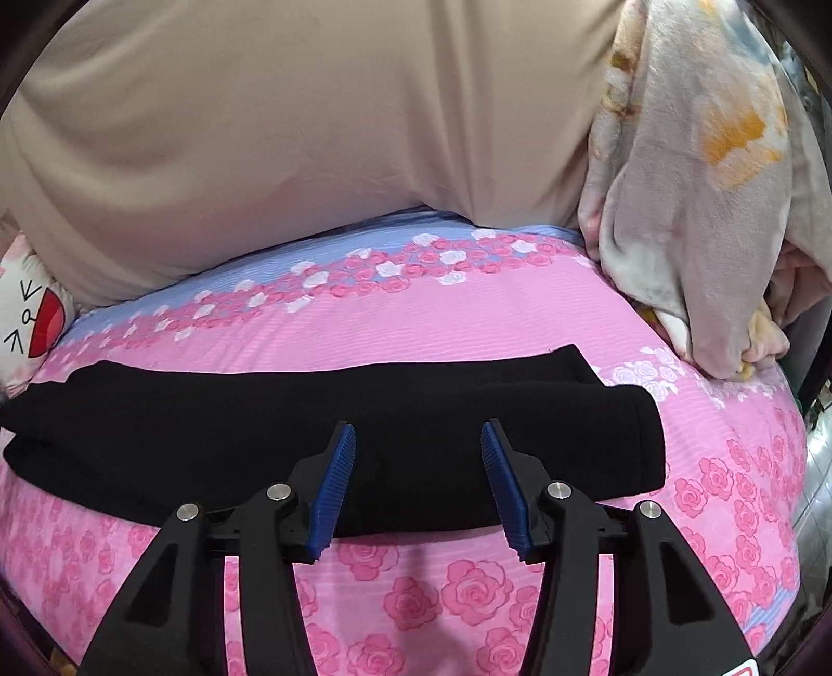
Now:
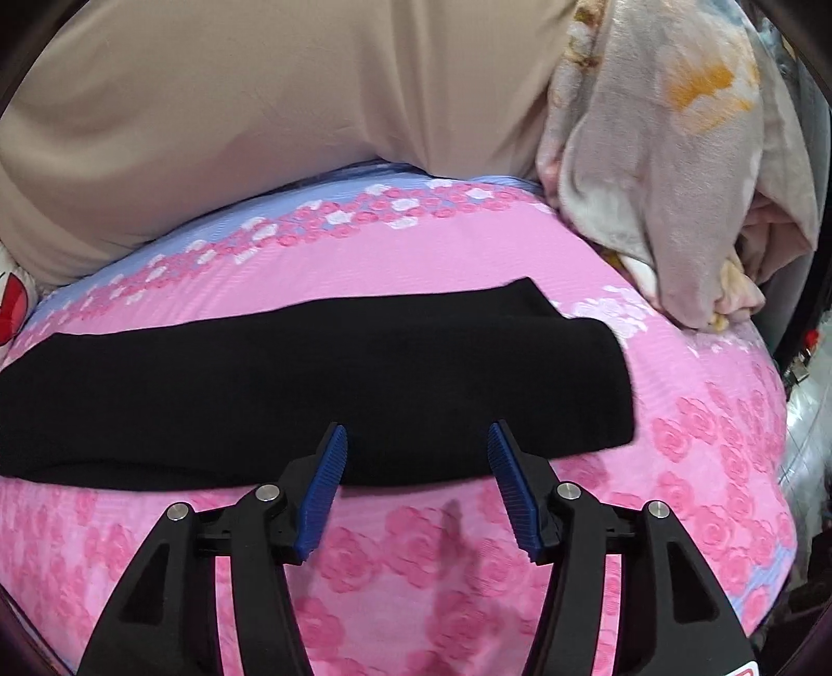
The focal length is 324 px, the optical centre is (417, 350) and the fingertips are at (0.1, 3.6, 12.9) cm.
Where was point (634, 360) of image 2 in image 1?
[665, 423]
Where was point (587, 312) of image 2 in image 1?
[624, 377]
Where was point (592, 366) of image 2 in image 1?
[624, 427]
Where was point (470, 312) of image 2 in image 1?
[517, 378]
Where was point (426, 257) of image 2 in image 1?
[475, 317]
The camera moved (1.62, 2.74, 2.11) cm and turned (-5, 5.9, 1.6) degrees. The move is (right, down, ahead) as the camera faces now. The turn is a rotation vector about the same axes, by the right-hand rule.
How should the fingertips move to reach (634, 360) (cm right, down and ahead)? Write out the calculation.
Same point in image 1: (665, 423)
Lens distortion: too large to triangulate
Depth by eye ≈ 19.7 cm
Right of the camera ≈ 15.8 cm
Down from the camera ≈ 0.7 cm
From the fingertips = (right, down, depth) - fingertips = (15.8, 0.7, 19.7) - (0.1, 3.6, 12.9) = (15.7, -2.9, 6.8) cm
Between the fingers? no
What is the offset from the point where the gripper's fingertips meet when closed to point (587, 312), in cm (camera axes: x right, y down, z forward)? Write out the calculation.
Same point in image 1: (624, 377)
Lens distortion: too large to triangulate
Depth by eye ≈ 23.7 cm
Right of the camera ≈ 13.9 cm
Down from the camera ≈ -3.1 cm
From the fingertips = (right, down, depth) - fingertips = (13.9, -3.1, 23.7) - (0.1, 3.6, 12.9) = (13.8, -6.7, 10.8) cm
Between the fingers? no
